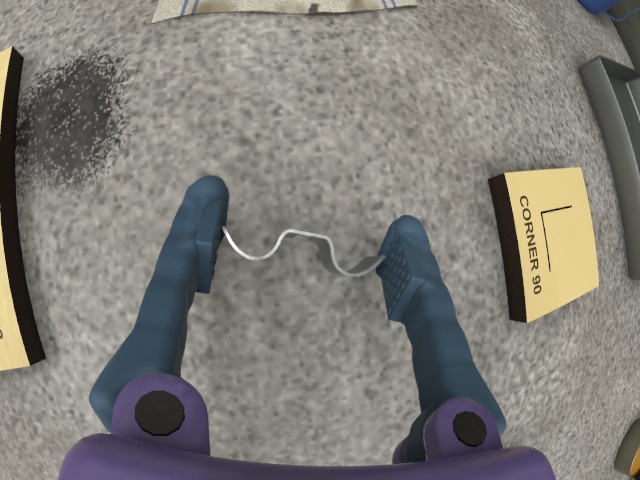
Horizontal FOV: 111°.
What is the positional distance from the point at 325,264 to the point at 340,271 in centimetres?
1.7

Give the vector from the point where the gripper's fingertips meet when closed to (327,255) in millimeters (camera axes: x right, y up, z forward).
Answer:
(8, -12, 2)

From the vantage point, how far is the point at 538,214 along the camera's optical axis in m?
0.192

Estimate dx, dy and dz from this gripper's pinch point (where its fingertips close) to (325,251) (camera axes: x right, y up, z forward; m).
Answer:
(0.008, -0.010, 0.005)

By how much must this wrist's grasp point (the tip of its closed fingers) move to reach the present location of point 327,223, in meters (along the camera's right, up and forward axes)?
(0.009, 0.004, 0.044)

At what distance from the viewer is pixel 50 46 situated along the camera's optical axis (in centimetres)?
15.0

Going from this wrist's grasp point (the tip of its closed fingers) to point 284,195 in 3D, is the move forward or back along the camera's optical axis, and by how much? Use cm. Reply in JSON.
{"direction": "forward", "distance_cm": 4.1}

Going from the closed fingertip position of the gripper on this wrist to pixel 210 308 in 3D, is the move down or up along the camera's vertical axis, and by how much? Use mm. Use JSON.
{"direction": "down", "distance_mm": 41}

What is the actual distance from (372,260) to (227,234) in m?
0.062

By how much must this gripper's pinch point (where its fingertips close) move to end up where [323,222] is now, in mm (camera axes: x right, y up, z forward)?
(7, 4, 44)

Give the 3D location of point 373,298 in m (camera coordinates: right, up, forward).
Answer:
(0.030, -0.033, 0.182)

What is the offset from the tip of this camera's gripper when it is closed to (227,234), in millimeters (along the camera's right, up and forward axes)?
(-30, -3, -12)

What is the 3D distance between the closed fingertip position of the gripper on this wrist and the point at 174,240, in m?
0.058

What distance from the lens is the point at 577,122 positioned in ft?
0.780

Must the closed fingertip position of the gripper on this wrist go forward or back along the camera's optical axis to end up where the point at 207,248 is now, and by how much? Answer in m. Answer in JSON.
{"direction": "back", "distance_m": 0.041}

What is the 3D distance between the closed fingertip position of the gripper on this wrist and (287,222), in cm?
4.2

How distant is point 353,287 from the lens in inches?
7.10

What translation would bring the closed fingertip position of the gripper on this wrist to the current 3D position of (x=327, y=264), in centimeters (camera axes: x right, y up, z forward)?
(0.9, -1.6, 0.7)

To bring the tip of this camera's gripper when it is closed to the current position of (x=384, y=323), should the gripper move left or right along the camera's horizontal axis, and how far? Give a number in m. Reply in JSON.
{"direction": "right", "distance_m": 0.042}

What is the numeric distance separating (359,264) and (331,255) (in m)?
0.027
